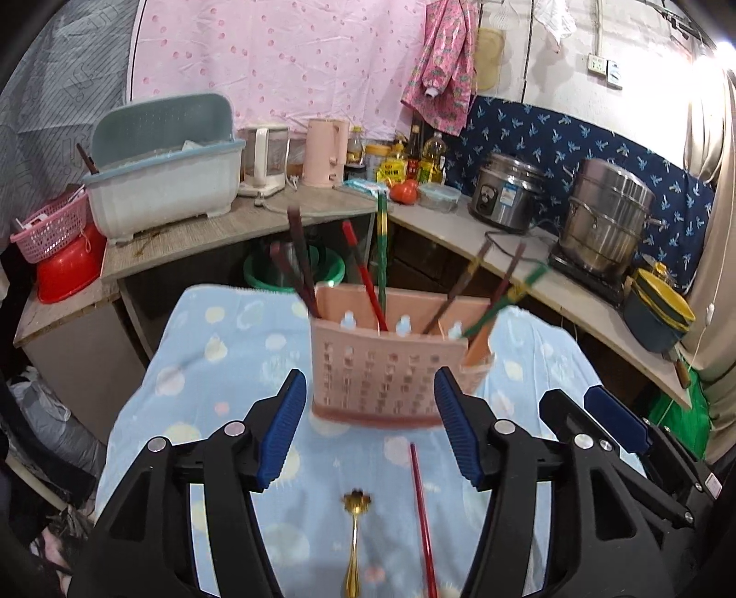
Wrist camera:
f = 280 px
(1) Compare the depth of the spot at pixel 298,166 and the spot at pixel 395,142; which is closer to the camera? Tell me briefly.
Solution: The spot at pixel 298,166, I think.
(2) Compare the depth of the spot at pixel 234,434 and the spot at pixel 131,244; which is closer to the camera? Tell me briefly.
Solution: The spot at pixel 234,434, I think.
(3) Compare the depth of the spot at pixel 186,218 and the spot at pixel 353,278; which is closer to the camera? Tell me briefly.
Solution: The spot at pixel 186,218, I think.
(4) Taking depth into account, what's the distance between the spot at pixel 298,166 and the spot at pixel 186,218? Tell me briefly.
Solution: About 52.1 centimeters apart.
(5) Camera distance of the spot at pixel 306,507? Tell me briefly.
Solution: 21.7 centimeters from the camera.
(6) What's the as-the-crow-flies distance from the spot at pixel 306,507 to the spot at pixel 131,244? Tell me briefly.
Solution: About 61.9 centimeters, straight-line.
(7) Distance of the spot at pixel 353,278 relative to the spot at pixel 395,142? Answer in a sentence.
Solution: The distance is about 65.5 centimeters.
